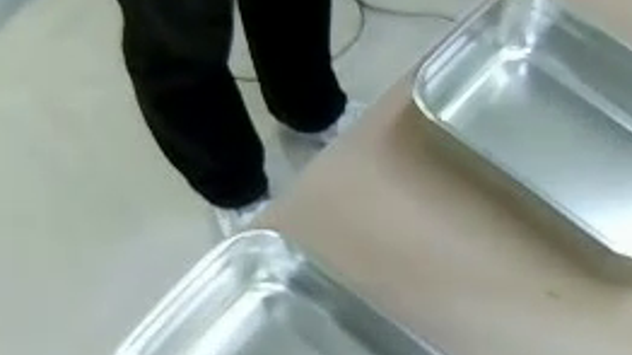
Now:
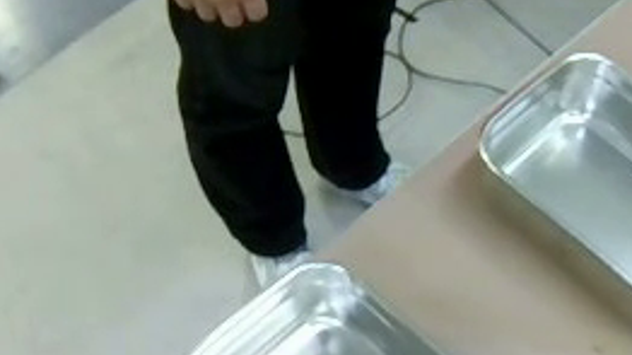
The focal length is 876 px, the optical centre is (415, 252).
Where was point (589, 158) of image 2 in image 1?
[533, 93]
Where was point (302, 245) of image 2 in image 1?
[264, 193]
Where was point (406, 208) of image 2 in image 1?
[345, 161]
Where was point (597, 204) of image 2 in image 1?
[543, 142]
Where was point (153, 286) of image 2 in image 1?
[118, 246]
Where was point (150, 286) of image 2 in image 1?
[116, 247]
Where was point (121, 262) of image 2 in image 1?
[85, 225]
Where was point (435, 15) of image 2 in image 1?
out of view
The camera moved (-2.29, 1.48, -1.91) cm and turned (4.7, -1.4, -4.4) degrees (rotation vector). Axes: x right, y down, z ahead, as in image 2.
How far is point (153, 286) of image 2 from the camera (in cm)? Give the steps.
Match in image 1: (118, 246)
Lens distortion: too large to triangulate
Estimated depth ≈ 152.1 cm
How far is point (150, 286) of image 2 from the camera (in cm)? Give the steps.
Match in image 1: (116, 247)
Lens distortion: too large to triangulate
Estimated depth ≈ 152.0 cm
